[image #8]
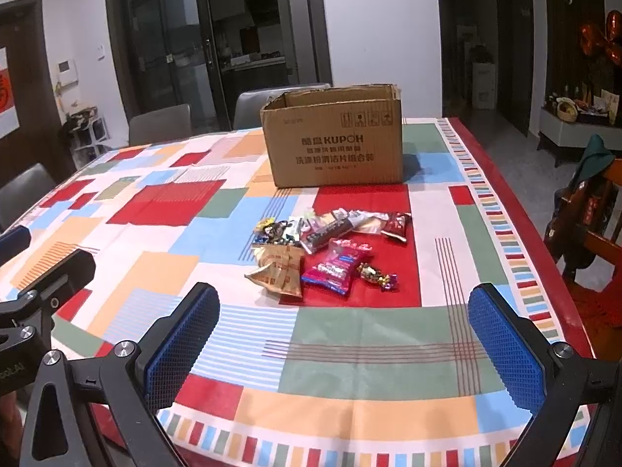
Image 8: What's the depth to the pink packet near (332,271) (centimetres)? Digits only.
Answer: 33.4
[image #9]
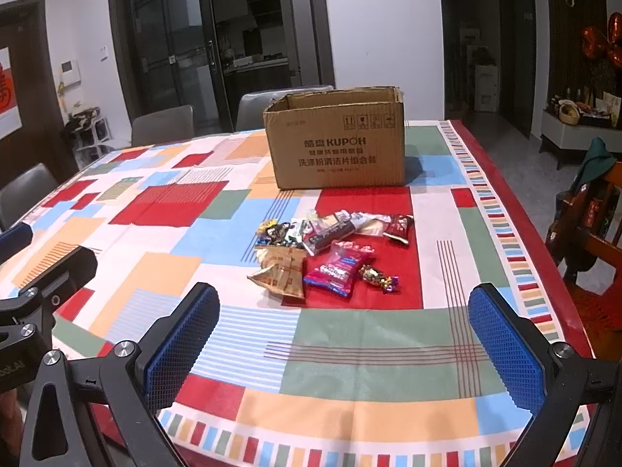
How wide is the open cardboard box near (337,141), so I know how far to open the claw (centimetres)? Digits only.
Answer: 23.2
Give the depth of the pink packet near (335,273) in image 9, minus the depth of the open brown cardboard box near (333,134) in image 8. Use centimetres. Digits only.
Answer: -15.4
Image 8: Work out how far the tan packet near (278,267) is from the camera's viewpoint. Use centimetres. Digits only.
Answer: 32.5
